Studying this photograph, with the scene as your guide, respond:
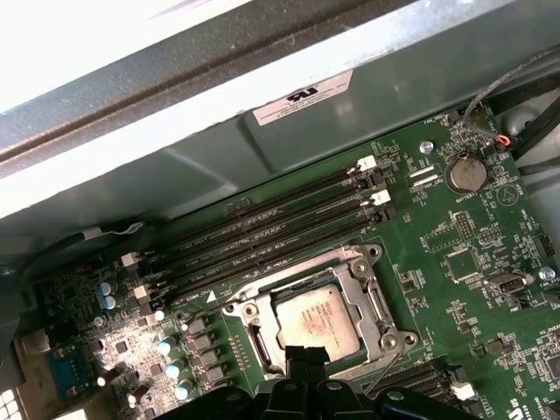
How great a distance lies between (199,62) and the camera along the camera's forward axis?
2.46 inches

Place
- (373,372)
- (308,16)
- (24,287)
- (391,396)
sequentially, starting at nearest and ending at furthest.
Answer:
(308,16), (391,396), (24,287), (373,372)

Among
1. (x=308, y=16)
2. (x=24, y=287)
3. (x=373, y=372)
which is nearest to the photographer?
(x=308, y=16)

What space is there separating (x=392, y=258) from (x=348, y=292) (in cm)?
3.4

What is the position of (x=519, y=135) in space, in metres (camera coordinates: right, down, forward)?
(0.148, -0.049, 0.212)

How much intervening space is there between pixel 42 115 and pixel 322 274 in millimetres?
166

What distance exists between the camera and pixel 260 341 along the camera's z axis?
0.206m

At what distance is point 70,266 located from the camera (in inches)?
8.72

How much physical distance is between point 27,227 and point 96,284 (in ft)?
0.314

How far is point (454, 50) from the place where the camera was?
114 millimetres

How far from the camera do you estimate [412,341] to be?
0.204 metres

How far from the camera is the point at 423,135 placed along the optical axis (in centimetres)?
20.6

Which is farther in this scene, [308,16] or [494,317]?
[494,317]

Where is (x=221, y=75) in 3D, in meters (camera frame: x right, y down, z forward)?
(-0.011, -0.026, 0.064)

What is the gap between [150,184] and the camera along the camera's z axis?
13.5 cm

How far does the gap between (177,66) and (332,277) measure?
0.163 meters

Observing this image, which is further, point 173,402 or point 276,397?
point 173,402

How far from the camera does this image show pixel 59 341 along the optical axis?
0.667ft

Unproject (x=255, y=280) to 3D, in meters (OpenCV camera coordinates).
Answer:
(-0.015, 0.040, 0.211)

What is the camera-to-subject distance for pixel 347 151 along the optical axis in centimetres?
20.7

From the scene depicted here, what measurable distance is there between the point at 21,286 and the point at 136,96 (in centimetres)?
17.0

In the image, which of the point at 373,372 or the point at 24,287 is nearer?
the point at 24,287
